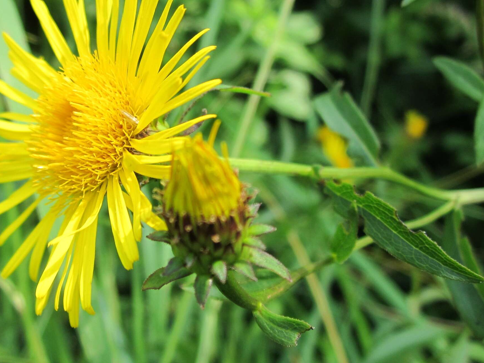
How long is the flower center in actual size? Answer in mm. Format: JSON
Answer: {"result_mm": 16}
